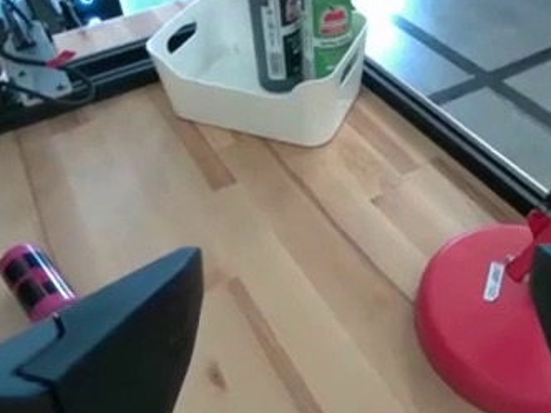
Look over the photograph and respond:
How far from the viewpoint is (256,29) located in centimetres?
54.0

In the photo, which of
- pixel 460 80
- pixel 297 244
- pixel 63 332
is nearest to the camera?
pixel 63 332

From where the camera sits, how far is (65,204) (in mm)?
504

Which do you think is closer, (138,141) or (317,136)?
(317,136)

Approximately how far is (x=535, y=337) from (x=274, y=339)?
17.4 cm

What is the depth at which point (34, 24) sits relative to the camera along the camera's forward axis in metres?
0.660

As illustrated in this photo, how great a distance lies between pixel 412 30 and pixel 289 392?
7.284 ft

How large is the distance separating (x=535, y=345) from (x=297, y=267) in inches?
7.06

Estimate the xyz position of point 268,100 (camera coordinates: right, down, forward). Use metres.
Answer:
(-0.006, -0.098, 0.496)

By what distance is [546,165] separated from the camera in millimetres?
1633

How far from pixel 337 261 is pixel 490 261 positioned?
0.116 meters

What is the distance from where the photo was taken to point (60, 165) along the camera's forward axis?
0.544m

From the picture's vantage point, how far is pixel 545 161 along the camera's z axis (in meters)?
1.640

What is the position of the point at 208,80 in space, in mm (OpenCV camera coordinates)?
(-74, -142, 610)

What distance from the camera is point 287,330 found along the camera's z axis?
0.388m

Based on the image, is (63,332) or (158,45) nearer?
(63,332)

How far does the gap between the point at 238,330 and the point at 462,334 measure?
0.155 m

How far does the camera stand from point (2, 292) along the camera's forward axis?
1.449ft

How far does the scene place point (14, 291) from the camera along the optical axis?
410 millimetres

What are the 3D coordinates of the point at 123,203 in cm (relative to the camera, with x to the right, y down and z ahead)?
(-13.4, -0.4, 49.8)

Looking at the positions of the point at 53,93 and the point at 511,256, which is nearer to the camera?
the point at 511,256

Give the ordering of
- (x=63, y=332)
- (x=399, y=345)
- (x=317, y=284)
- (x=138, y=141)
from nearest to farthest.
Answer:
(x=63, y=332) → (x=399, y=345) → (x=317, y=284) → (x=138, y=141)

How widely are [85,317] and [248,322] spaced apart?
0.328 m
